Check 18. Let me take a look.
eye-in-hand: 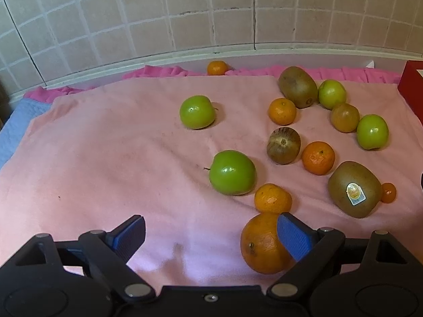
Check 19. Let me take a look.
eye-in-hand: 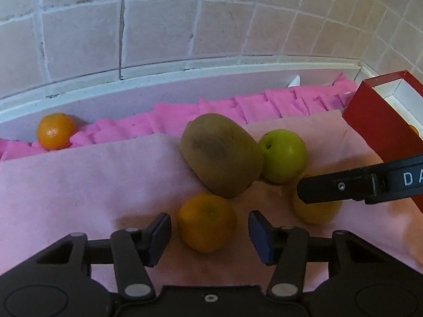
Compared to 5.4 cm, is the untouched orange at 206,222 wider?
No
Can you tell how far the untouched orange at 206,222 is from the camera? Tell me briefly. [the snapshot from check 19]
15.3 cm, roughly.
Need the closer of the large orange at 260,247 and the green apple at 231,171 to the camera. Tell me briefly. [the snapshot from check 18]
The large orange, I think.
